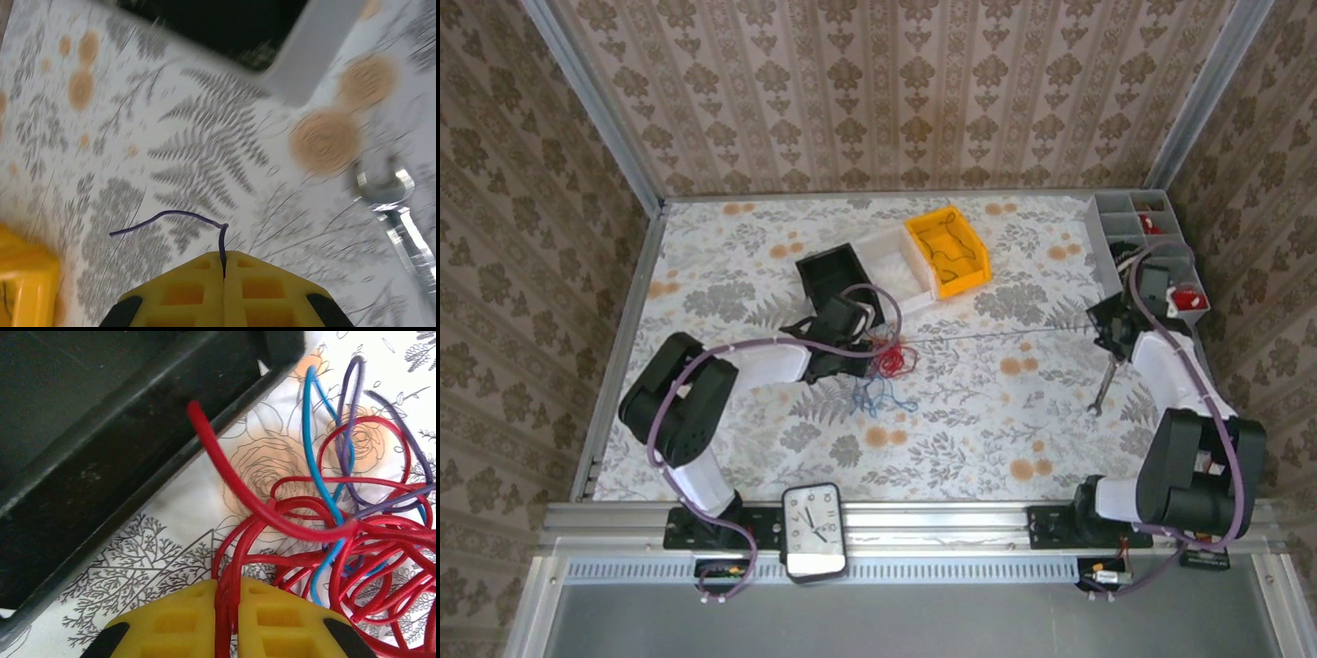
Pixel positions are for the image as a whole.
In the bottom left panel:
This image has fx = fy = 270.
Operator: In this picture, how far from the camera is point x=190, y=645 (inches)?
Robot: It's roughly 2.2 inches from the lens.
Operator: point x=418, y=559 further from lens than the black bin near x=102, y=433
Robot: Yes
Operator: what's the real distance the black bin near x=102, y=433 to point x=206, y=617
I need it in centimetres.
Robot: The distance is about 5.0 centimetres.
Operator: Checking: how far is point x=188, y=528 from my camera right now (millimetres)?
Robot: The depth is 100 millimetres.
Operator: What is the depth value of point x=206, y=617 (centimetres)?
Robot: 6.6 centimetres or so.
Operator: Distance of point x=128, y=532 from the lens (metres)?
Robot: Somewhere near 0.098 metres.
